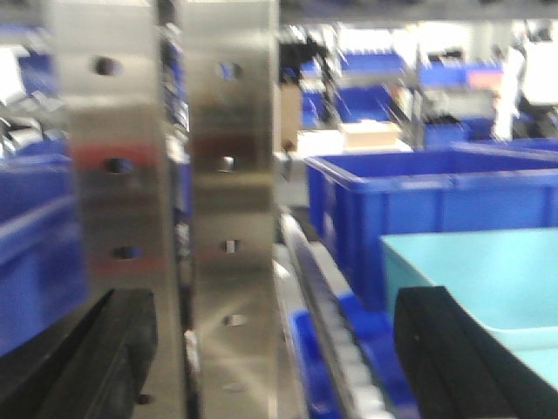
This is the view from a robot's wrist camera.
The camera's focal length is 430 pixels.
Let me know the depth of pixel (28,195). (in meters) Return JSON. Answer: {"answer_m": 0.660}
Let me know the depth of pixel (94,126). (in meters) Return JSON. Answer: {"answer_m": 0.222}
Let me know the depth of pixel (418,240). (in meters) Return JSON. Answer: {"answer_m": 0.524}
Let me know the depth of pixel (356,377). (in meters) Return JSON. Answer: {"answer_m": 0.411}
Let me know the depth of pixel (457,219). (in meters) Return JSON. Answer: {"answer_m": 0.535}
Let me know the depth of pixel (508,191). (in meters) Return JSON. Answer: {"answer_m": 0.529}
